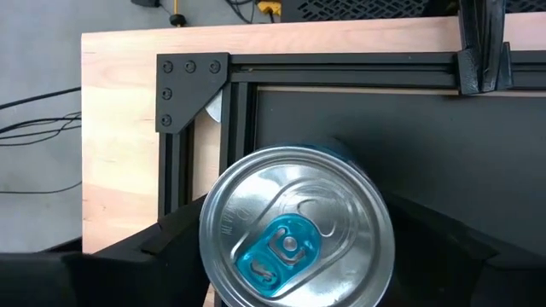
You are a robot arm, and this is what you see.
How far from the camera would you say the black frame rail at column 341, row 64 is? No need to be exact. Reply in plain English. I'd say 18 centimetres.
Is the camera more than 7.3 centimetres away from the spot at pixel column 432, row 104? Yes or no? Yes.
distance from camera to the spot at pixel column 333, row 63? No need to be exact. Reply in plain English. Roughly 18 centimetres from the viewpoint.
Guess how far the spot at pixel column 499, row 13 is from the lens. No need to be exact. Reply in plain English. I'd estimate 14 centimetres.
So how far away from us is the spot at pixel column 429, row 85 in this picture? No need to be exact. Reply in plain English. Estimated at 17 centimetres.
